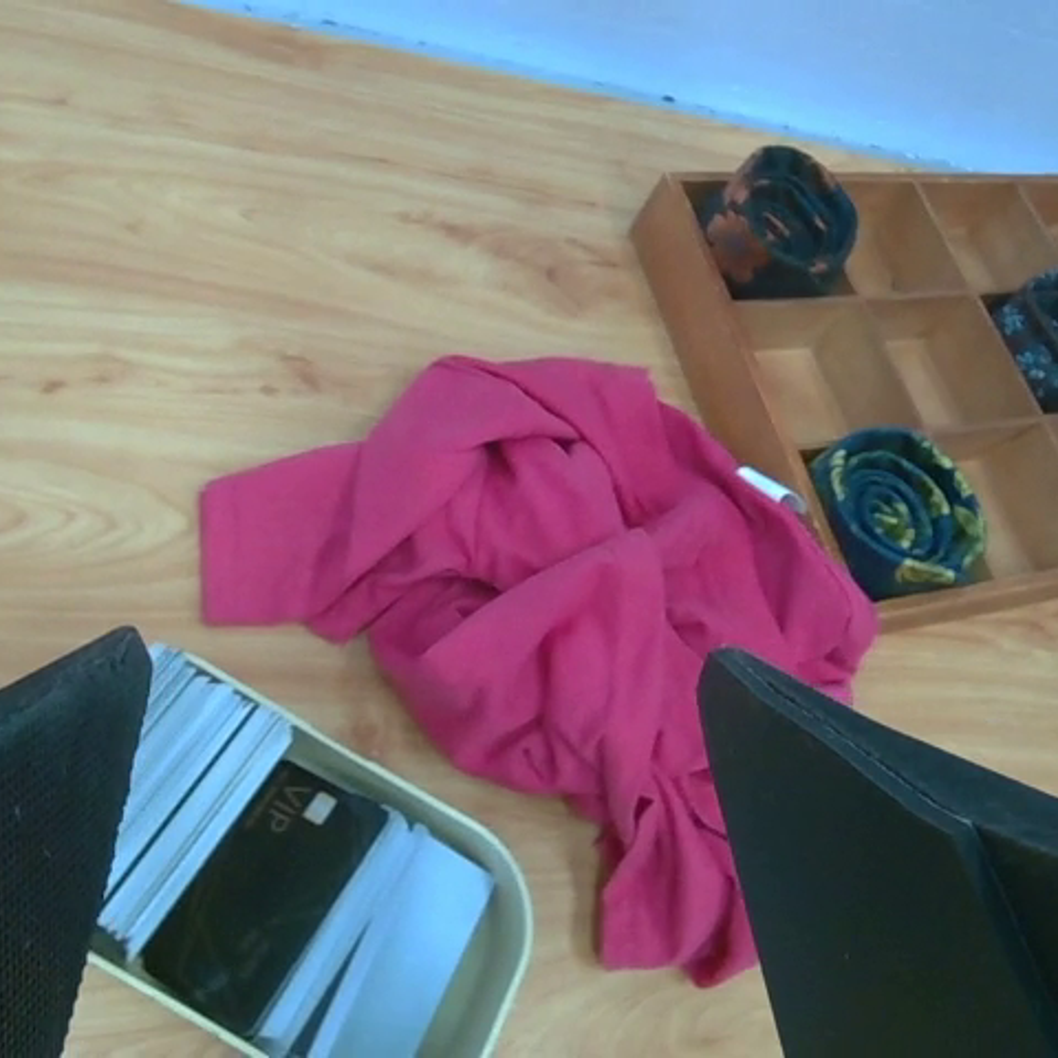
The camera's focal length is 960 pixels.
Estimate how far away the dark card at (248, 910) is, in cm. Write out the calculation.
Actual size: about 8.6 cm
Endpoints: (190, 1002), (331, 784)
Apparent size = sqrt((331 - 190)^2 + (1002 - 784)^2) = 260 px
Distance from the camera = focal length * actual size / apparent size = 960 * 8.6 / 260 = 31.8 cm
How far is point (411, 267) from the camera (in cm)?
50.1
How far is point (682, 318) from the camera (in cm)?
51.5
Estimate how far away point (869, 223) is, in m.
0.587
